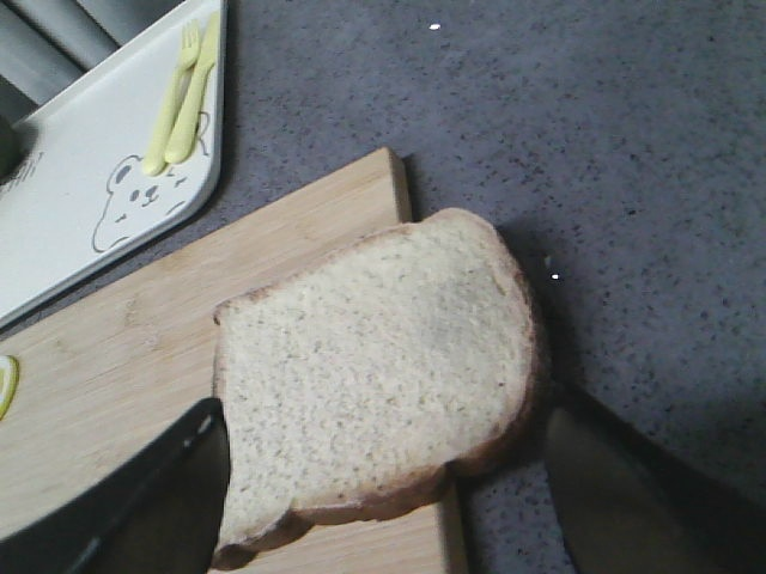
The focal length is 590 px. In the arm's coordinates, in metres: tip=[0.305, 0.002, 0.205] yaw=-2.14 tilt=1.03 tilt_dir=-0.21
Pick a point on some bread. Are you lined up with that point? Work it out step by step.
Bread: at (378, 371)
Going straight down, the gripper lands at: (554, 518)
Gap right in the image ~ -0.044 m
Gap up in the image ~ 0.049 m
Image right, in the arm's axes = (cos(yaw), sin(yaw)) = (cos(-2.14), sin(-2.14)) = (-0.539, -0.842)
Image up, in the arm's axes = (-sin(yaw), cos(yaw)) = (0.842, -0.539)
Move = gap right * image right + gap up * image up = -0.044 * (-0.539, -0.842) + 0.049 * (0.842, -0.539) = (0.065, 0.011) m
New position = tip + move = (0.305, 0.002) + (0.065, 0.011) = (0.370, 0.013) m
Distance to move = sqrt(0.065**2 + 0.011**2) = 0.066 m
Lined up (within 0.02 m)? 0.066 >= 0.02, so no
